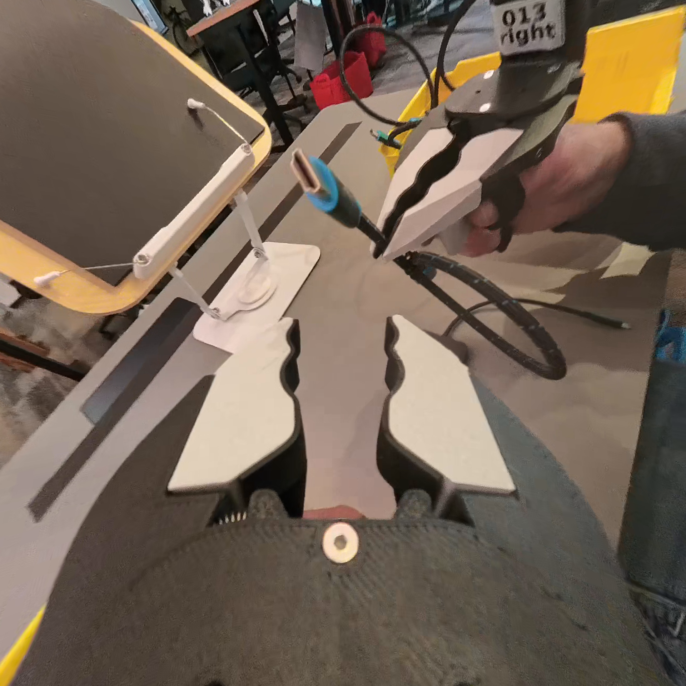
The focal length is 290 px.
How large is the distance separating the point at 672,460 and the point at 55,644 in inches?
14.74

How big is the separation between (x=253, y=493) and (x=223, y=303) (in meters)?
0.492

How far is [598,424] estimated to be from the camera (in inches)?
9.50

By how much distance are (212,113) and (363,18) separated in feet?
13.581

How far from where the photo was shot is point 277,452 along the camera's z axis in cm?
6.8

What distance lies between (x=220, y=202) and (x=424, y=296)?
28.2 cm

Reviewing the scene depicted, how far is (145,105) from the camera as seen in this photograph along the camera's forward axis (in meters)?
0.344

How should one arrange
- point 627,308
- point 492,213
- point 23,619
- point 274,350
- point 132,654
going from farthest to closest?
point 23,619 → point 627,308 → point 492,213 → point 274,350 → point 132,654

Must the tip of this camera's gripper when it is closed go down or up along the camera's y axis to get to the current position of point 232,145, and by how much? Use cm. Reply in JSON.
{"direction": "up", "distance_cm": 24.3}

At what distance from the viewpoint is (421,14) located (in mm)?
3017

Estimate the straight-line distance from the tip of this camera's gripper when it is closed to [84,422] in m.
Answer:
0.569

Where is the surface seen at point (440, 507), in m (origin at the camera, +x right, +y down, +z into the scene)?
(0.022, 0.037, 0.064)

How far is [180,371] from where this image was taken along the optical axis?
46.2 centimetres

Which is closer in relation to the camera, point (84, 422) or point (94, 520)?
point (94, 520)

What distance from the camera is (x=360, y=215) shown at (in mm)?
132

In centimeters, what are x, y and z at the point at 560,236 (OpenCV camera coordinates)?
(26.0, -12.7, 34.4)

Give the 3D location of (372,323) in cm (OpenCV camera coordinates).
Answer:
(3.9, -2.5, 37.7)

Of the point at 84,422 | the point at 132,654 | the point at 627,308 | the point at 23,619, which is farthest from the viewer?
the point at 84,422

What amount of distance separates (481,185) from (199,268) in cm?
59.4

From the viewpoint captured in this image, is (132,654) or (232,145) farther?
(232,145)

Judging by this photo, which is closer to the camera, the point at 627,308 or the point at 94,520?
the point at 94,520

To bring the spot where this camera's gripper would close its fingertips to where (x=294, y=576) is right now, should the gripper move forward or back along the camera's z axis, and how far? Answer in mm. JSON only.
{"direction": "back", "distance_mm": 98}

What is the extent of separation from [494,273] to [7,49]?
603 mm

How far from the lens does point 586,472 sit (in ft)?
0.748

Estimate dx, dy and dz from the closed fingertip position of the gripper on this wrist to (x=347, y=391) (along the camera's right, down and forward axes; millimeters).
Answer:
(5, 68, 197)

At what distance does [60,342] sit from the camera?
2153 millimetres

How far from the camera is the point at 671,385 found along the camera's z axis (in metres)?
0.278
